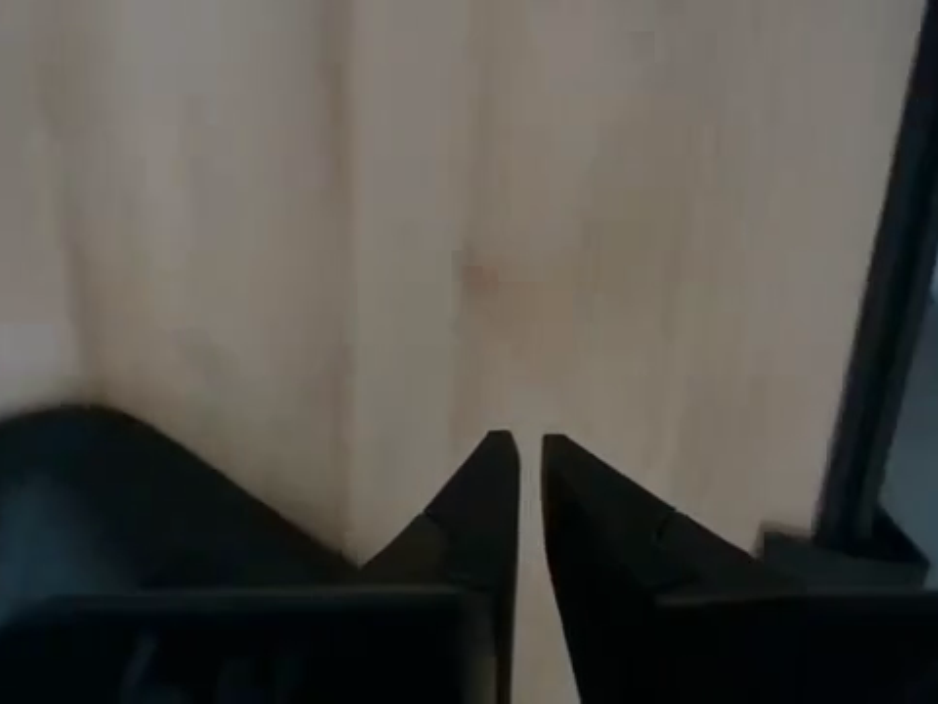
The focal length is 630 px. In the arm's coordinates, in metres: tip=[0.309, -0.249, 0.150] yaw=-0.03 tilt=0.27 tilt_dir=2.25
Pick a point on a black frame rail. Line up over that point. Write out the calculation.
Black frame rail: pixel (890, 294)
Going straight down, the gripper lands at: (563, 349)
Offset right in the picture ≈ 0.119 m
Offset up in the picture ≈ 0.023 m
Picture right, in the arm's axes = (cos(yaw), sin(yaw)) = (cos(-0.03), sin(-0.03)) = (1.000, -0.030)
Picture up, in the arm's axes = (-sin(yaw), cos(yaw)) = (0.030, 1.000)
Move = offset right · picture right + offset up · picture up = 0.119 · (1.000, -0.030) + 0.023 · (0.030, 1.000) = (0.120, 0.019) m
New position = tip + move = (0.309, -0.249) + (0.120, 0.019) = (0.429, -0.230) m
Distance to move = √(0.120² + 0.019²) = 0.121 m
Lined up to begin with (within 0.02 m)? 0.121 ≥ 0.02, so no
